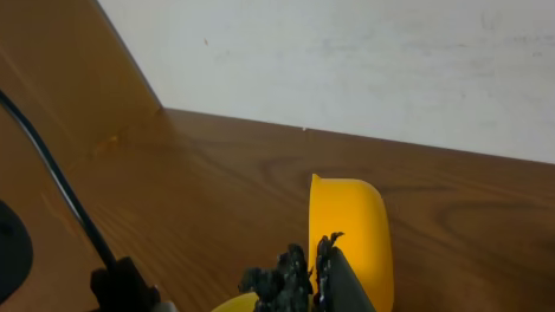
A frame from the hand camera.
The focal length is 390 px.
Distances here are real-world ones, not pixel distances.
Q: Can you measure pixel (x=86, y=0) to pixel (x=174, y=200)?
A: Approximately 55.4 cm
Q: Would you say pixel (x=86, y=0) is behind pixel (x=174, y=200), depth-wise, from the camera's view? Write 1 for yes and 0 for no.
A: 1
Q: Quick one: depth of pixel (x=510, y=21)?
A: Approximately 33.5 cm
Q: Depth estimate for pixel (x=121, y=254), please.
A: Approximately 56.3 cm
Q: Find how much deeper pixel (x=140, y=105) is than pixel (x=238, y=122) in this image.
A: Approximately 22.2 cm
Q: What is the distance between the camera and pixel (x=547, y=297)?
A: Approximately 29.2 cm
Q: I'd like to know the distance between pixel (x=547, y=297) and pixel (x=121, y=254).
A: Approximately 51.3 cm
